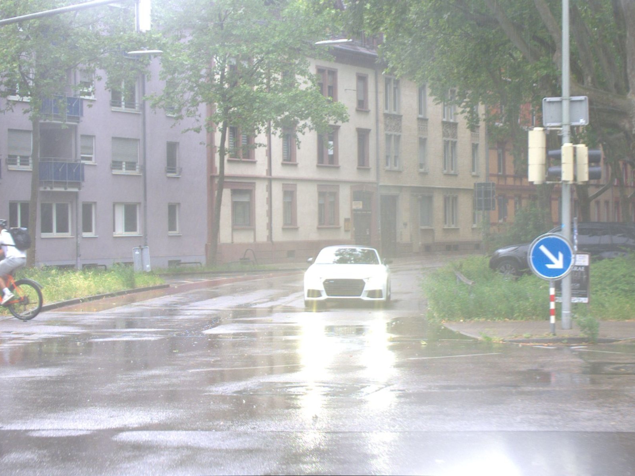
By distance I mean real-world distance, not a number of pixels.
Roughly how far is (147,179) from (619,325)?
42.8 metres

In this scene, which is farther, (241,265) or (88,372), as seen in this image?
(241,265)

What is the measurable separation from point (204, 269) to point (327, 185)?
1715cm

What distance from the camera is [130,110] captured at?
59321mm

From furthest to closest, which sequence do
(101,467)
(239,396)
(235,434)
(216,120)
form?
(216,120), (239,396), (235,434), (101,467)

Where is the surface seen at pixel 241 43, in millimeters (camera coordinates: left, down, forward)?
(3179, -8144, 57238)

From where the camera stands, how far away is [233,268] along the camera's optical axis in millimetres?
59097

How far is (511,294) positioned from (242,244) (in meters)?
42.3

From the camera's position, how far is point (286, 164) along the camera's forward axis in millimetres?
69631

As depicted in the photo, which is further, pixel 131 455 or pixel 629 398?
pixel 629 398

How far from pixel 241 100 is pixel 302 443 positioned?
4758 centimetres

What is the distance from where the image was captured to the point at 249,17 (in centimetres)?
5515

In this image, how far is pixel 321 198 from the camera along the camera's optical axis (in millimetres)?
72472

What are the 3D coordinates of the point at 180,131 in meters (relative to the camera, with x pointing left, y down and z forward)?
(6.27, -4.87, 62.23)

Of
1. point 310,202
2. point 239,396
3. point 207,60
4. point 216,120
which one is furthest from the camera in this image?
point 310,202

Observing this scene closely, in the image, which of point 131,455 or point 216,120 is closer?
point 131,455

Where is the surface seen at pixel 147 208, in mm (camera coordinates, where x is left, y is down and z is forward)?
(7612, -1319, 60705)

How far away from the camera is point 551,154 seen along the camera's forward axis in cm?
2160

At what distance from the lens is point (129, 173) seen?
5922 centimetres

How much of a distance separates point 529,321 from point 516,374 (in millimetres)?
4451

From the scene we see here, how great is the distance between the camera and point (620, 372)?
62.8 feet

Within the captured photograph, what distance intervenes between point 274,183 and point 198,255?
709 cm

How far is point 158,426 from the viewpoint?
34.0 feet
